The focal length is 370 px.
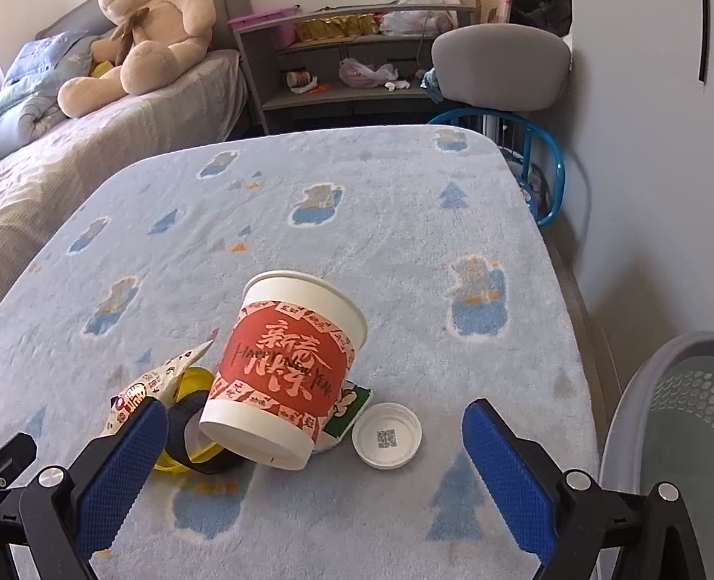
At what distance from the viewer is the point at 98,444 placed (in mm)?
71

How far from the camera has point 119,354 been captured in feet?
0.90

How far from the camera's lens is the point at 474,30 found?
2.080 ft

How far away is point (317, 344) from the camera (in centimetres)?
16.4

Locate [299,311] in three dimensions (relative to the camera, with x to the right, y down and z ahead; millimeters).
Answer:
(-26, 10, 168)

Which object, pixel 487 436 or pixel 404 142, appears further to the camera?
pixel 404 142

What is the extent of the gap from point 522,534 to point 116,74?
1.65 metres

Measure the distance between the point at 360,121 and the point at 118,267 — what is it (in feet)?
3.71

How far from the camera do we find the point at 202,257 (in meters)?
0.35

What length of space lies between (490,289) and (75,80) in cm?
153.5

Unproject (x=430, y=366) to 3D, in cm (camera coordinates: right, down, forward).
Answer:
(5.0, 5.1, 24.4)

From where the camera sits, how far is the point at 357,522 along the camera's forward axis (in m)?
0.17

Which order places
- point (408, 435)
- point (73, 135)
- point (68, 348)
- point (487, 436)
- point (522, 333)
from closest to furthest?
1. point (487, 436)
2. point (408, 435)
3. point (522, 333)
4. point (68, 348)
5. point (73, 135)

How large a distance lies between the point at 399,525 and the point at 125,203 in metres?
0.56

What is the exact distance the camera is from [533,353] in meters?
0.24

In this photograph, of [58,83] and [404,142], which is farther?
[58,83]

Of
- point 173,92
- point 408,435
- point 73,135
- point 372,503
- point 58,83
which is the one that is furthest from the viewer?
point 58,83

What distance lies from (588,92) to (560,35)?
0.60 m

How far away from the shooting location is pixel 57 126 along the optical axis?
1.10 meters

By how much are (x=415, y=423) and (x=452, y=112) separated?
90.6 cm

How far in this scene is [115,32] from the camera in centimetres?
104.7

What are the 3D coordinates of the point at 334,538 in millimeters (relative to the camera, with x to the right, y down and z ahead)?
(-9, 135, 169)

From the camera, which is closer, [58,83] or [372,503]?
[372,503]
